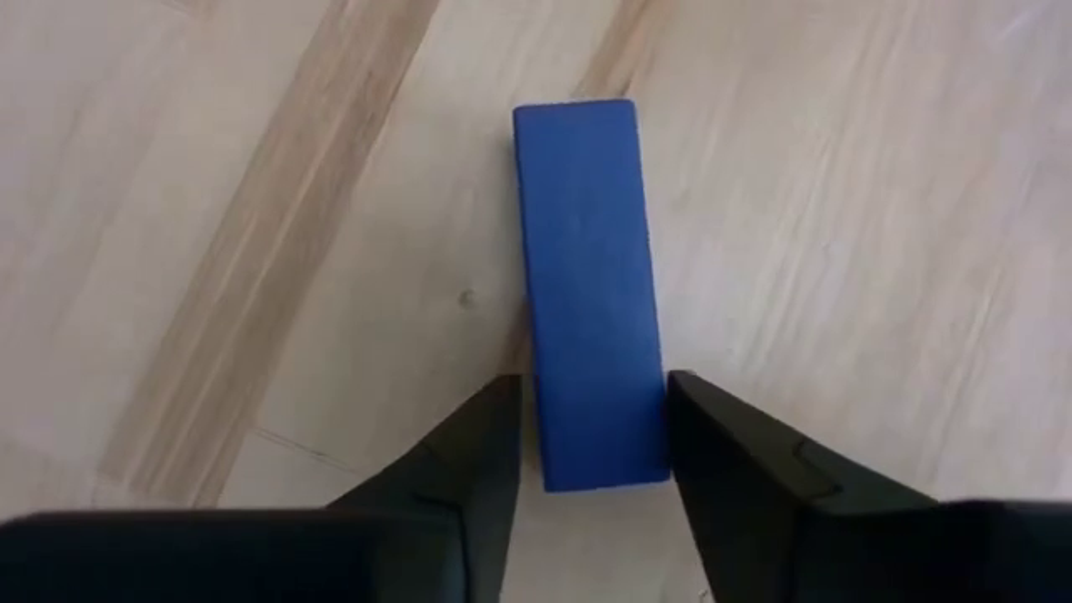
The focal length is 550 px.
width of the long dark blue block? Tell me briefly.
Approximately 2.4 cm.
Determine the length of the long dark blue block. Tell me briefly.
Roughly 7.4 cm.
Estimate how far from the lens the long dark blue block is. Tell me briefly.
Roughly 10.4 cm from the viewpoint.
